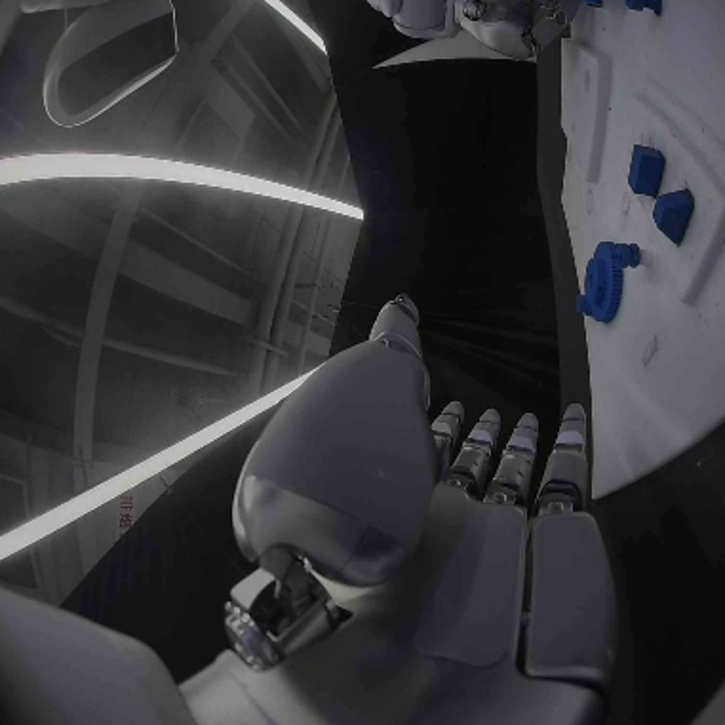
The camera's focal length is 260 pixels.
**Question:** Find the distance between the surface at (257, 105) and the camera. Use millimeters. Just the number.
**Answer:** 1711

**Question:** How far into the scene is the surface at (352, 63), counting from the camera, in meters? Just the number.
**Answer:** 0.922

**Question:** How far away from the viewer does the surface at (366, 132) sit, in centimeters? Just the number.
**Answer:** 123.5

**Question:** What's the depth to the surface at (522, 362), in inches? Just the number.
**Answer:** 40.1

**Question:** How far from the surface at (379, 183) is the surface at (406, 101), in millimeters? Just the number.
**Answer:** 528

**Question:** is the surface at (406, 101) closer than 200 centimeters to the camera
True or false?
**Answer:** true

